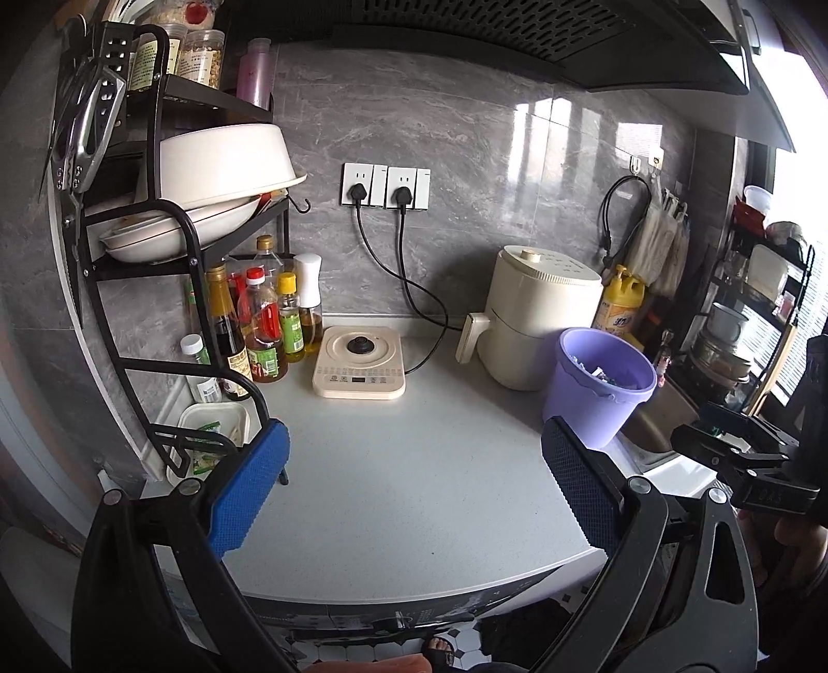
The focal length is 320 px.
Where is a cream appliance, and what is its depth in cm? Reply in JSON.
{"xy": [360, 361], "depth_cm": 61.8}
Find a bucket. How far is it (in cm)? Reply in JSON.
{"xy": [593, 407], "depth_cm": 42.2}
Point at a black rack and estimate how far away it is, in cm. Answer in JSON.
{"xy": [179, 267], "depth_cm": 22.7}
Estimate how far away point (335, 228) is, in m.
0.620
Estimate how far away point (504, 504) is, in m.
0.397
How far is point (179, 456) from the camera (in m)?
0.330
